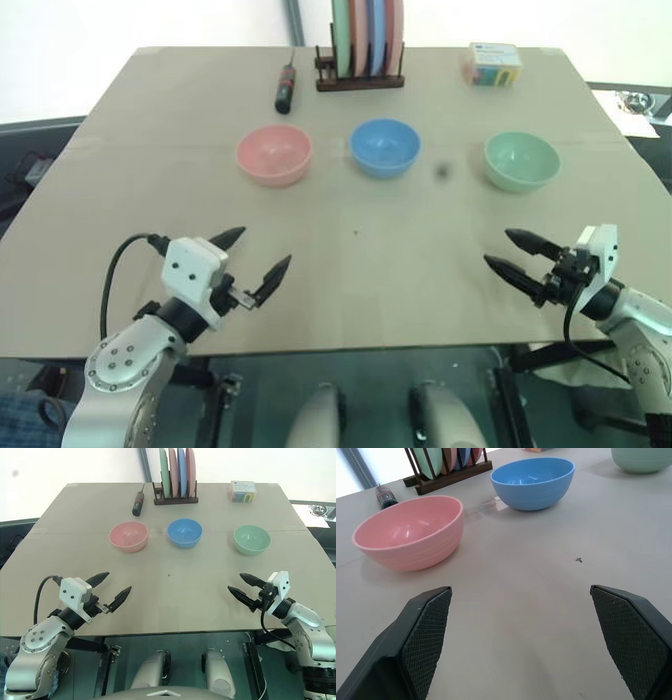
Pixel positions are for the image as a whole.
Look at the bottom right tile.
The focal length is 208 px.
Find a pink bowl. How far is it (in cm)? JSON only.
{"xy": [409, 532], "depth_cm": 33.2}
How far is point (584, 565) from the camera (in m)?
0.229
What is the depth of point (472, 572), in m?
0.251
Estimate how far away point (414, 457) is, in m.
0.493
